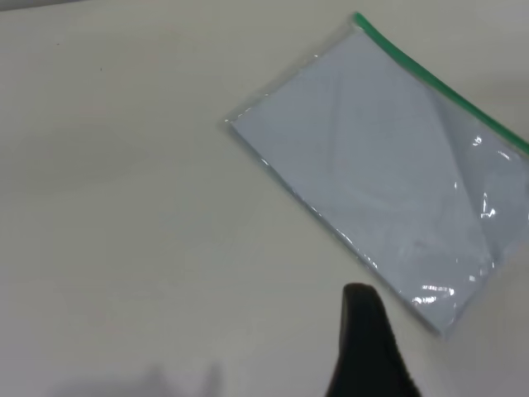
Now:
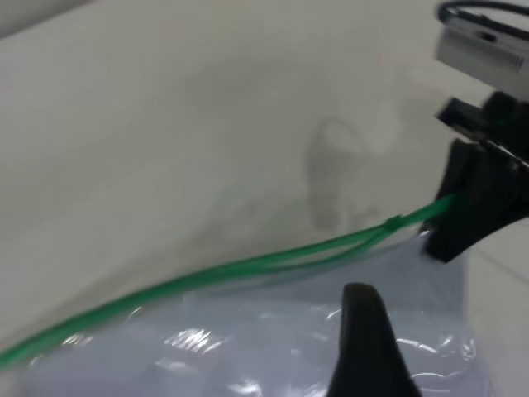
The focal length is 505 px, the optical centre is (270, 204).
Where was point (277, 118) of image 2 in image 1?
[405, 97]
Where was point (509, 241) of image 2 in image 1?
out of view
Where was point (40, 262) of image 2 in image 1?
[213, 133]
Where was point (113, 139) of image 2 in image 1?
[283, 73]
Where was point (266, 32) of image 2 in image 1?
[418, 35]
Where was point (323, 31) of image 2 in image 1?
[465, 46]
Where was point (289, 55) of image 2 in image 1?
[431, 56]
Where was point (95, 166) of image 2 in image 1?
[266, 87]
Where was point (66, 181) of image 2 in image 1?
[244, 90]
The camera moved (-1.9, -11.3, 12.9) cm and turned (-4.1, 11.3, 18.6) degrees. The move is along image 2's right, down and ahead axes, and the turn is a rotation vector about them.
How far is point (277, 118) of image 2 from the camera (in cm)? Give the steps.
Match in image 1: (405, 97)
Lens distortion: small
With the camera's turn undone = (405, 97) rotated by (4.1, -11.3, -18.6) degrees = (259, 41)
Disparity in y = 41 - 118 = -77 px
Pixels from centre = 41 - 204 = -163 px
Depth = (focal length * move down - pixels from centre * move ahead) / disparity = (505 * (-11.3) - (-163) * 12.9) / (-77) = (-5706.5 - (-2102.7)) / (-77) = -3603.8 / (-77) = 46.8 cm
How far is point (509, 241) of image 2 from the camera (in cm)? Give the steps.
Match in image 1: out of view, so can't triangulate
Estimated depth: about 47.9 cm
